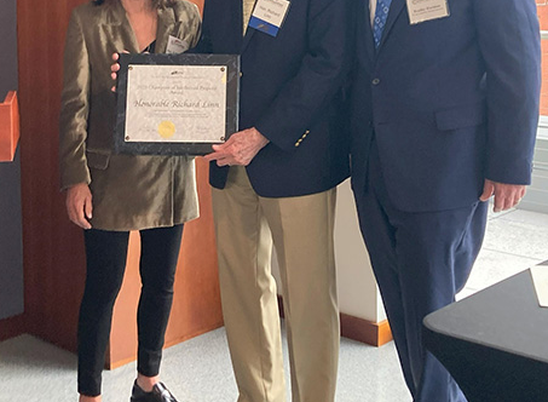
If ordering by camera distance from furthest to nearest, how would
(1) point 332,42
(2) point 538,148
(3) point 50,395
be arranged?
(2) point 538,148 → (3) point 50,395 → (1) point 332,42

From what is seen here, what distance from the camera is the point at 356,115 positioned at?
2551 millimetres

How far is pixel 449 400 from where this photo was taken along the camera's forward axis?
2597 mm

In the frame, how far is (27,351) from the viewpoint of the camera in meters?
3.64

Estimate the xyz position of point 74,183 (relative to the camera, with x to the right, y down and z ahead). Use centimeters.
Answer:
(-61, -5, 259)

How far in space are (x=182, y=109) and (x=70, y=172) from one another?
0.43 m

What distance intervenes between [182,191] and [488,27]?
3.58 feet

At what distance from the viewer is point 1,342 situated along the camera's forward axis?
373cm

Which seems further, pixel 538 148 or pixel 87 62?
pixel 538 148

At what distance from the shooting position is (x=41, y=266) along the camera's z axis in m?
3.71

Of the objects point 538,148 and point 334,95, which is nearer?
point 334,95

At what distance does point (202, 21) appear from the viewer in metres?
2.71

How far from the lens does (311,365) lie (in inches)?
102

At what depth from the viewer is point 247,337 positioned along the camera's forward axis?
2.76 metres

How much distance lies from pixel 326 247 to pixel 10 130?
39.6 inches

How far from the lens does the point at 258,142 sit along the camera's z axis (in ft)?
8.02

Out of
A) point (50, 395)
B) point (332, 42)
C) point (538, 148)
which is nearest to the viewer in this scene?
point (332, 42)

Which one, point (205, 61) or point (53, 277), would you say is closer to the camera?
point (205, 61)

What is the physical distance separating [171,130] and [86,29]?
1.51ft

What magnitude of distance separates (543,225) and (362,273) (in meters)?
1.85

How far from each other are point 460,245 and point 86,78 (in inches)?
49.0

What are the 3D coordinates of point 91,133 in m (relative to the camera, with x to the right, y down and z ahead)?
(-0.57, -0.21, 2.65)

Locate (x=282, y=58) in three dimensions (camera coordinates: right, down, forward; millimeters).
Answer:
(24, -409, 2448)
